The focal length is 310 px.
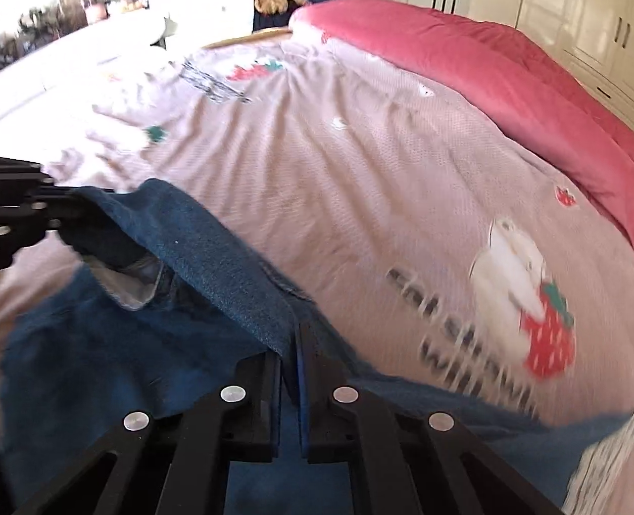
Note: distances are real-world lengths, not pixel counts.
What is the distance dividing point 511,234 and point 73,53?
4.928 feet

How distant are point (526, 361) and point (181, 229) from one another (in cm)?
26.5

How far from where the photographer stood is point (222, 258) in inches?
4.85

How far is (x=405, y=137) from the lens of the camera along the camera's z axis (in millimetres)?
371

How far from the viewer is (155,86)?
0.440 meters

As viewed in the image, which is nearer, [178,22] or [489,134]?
[489,134]

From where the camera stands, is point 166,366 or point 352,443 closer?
point 352,443

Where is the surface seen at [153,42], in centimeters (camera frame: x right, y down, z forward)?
(-69.8, -96.4, 98.9)

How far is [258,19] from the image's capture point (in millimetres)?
1275

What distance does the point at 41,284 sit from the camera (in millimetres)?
201

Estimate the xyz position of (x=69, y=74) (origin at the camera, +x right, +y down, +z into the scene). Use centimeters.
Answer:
(-98.9, -76.5, 79.2)

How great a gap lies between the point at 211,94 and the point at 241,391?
48.0cm

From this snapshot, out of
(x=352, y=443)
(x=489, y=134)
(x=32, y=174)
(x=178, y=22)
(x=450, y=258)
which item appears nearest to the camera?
(x=352, y=443)

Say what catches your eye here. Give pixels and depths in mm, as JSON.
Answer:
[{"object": "pants", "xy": [129, 369], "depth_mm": 169}]

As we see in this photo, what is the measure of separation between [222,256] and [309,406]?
7.4 cm

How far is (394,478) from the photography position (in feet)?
0.157

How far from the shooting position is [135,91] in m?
0.426

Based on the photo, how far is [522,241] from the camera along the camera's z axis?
27.7cm
